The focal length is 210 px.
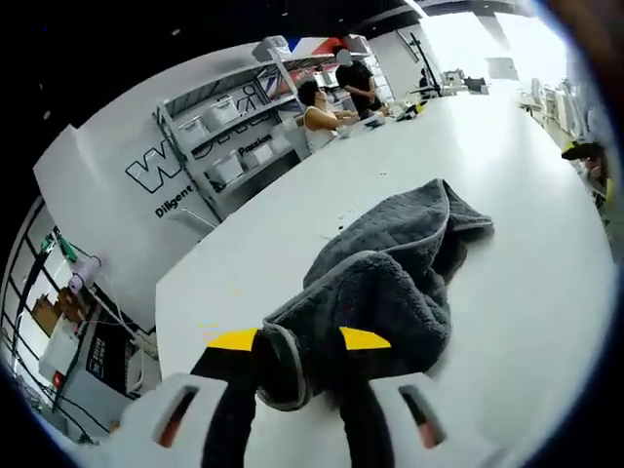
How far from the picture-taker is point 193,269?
589 millimetres

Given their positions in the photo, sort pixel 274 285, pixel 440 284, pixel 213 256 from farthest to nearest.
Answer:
1. pixel 213 256
2. pixel 274 285
3. pixel 440 284

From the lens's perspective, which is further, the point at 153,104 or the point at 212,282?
the point at 153,104

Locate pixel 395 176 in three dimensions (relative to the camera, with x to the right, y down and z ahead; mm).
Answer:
(221, -143, 469)

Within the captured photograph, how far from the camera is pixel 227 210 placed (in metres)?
2.401

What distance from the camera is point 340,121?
1415mm

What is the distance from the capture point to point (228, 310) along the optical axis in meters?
0.357

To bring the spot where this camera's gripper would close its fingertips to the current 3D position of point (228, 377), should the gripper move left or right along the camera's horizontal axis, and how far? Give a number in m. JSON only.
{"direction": "left", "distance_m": 0.027}

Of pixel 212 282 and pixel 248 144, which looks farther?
pixel 248 144

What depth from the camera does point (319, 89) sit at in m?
1.553

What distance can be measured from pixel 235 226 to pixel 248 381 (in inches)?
27.01

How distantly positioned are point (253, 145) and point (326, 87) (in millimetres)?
1427

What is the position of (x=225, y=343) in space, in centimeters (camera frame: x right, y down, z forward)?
(-4.0, 5.4, 8.5)

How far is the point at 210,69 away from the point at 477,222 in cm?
316.2

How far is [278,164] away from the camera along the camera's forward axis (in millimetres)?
2628

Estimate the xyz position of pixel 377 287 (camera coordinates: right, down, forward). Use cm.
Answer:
(5.1, 3.8, 14.0)

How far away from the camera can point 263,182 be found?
260.2 cm

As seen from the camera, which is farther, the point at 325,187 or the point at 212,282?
the point at 325,187

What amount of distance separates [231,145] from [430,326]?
2.726 m

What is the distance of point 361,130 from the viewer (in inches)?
42.64

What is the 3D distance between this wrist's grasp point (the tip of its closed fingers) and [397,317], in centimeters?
6.8

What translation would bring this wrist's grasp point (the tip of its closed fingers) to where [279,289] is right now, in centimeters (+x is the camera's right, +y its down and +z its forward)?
(-4.6, 4.5, 22.2)

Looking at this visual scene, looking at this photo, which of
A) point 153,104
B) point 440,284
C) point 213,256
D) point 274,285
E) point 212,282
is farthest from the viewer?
point 153,104

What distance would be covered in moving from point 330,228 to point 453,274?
26.2 cm

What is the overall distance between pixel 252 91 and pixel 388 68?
12.774ft

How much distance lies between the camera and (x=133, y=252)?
1.674 m

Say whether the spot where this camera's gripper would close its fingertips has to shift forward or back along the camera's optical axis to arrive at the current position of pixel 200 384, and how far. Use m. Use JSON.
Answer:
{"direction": "back", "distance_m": 0.073}
